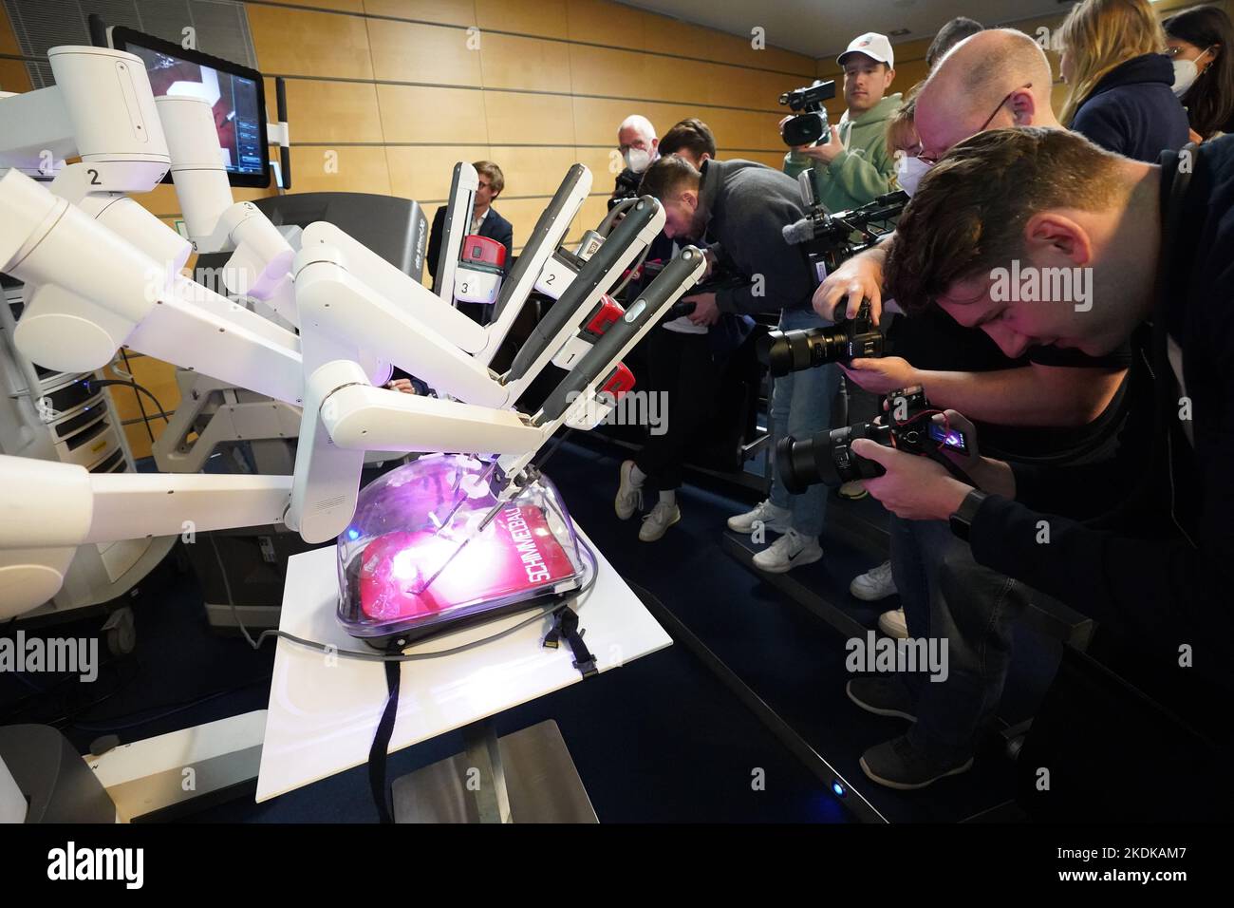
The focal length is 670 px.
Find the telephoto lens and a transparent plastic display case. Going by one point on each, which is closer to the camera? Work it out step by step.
Telephoto lens: at (822, 345), depth ≈ 106.2 cm
Transparent plastic display case: at (452, 551), depth ≈ 95.8 cm
Compare the depths: 95.8 < 106.2
Closer: transparent plastic display case
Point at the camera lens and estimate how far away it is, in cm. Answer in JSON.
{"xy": [827, 457], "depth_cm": 94.6}
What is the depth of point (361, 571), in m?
0.93
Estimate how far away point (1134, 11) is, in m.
1.12
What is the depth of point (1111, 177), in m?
0.71
